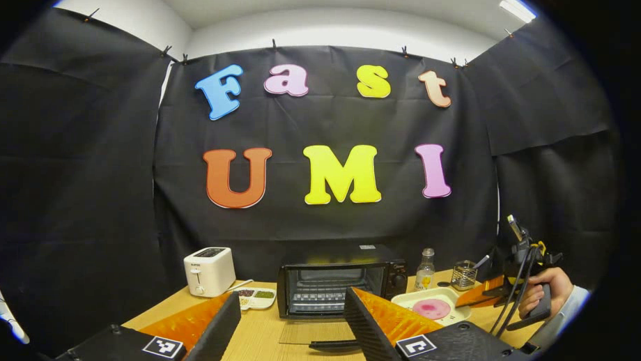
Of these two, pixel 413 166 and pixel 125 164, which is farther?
pixel 413 166

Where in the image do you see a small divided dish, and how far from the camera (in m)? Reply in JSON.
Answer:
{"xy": [255, 298], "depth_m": 0.566}

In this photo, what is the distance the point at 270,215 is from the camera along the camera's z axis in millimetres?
871

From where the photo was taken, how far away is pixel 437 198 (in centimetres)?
90.4

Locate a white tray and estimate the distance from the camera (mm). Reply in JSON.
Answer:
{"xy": [408, 299], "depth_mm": 512}

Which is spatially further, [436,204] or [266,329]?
[436,204]

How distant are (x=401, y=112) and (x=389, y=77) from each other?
0.25 m

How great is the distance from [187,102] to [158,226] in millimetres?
692

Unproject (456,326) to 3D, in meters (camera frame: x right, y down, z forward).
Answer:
(0.065, 0.071, 0.065)

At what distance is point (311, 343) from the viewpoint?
35.0 centimetres

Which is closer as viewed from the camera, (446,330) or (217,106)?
(446,330)

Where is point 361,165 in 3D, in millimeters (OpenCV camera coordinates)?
(177, -75, 949)

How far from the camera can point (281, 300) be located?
1.541ft

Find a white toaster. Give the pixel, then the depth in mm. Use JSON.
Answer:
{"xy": [209, 270], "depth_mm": 563}

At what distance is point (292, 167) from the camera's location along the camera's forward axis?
925 millimetres

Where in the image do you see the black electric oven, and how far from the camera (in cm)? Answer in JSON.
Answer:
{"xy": [332, 287], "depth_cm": 61.1}

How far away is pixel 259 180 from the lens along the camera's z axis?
899 mm

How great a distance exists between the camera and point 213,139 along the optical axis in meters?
0.91

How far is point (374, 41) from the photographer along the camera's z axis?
1146mm

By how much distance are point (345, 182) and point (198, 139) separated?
0.69 meters

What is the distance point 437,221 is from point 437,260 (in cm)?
20.1
